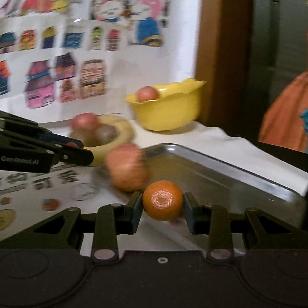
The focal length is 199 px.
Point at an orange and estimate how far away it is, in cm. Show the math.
Pixel: (162, 200)
Endpoints: (162, 180), (162, 221)
Size in pixels = 221 - 180 = 41 px
Physical size ~ 2.9 cm
Distance from the camera = focal length * physical size / size in pixels = 199 * 2.9 / 41 = 14.1 cm
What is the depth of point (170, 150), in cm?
41.2
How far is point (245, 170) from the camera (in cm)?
32.4
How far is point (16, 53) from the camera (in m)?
0.31
